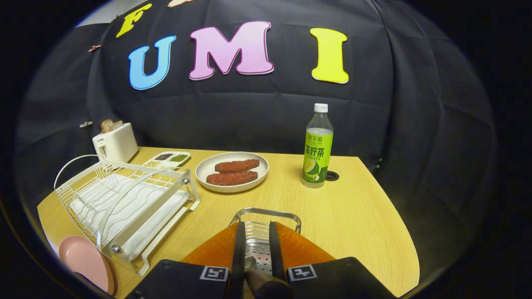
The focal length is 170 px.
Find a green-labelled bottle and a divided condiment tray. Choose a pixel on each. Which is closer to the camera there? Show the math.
Green-labelled bottle: pixel (318, 147), depth ≈ 33.3 cm
Divided condiment tray: pixel (168, 157), depth ≈ 53.1 cm
Depths: 33.3 < 53.1
Answer: green-labelled bottle
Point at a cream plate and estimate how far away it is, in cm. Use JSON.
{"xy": [214, 165], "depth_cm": 48.1}
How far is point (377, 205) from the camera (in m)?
0.278
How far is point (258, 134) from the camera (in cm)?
64.3
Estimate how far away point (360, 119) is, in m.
0.587
